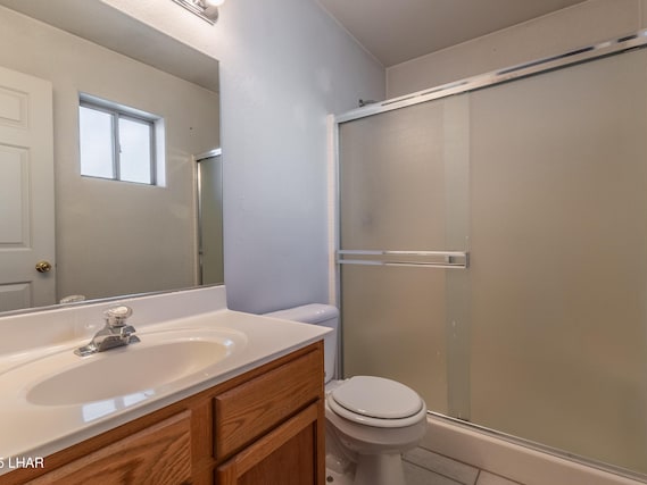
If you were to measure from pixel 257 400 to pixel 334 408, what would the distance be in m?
0.58

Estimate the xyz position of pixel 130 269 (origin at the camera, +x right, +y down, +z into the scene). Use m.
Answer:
(-0.61, 0.09, 1.03)

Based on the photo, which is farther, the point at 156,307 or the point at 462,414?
the point at 462,414

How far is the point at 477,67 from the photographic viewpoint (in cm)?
225

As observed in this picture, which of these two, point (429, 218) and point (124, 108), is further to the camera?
point (429, 218)

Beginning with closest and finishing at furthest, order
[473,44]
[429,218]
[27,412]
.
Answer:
[27,412] → [429,218] → [473,44]

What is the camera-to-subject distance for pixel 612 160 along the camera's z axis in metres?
1.29

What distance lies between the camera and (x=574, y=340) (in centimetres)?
137

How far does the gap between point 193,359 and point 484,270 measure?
1326mm

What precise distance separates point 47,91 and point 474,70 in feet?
7.87

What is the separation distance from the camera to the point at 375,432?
3.70 feet

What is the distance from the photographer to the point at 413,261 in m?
1.77

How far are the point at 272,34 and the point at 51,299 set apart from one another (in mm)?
1414

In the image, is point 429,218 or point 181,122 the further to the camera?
point 429,218

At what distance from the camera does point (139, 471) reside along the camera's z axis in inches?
21.0

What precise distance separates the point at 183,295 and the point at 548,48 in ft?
8.23

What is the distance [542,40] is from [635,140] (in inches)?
46.6

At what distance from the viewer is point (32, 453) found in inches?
16.7

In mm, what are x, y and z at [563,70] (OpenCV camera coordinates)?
(1015, -727, 1365)

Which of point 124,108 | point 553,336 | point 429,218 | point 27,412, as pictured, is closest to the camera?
point 27,412

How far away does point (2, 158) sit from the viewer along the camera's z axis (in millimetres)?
812

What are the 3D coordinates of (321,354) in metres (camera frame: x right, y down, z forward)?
(-0.01, 0.33, 0.96)

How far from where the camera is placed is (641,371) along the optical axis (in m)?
1.24
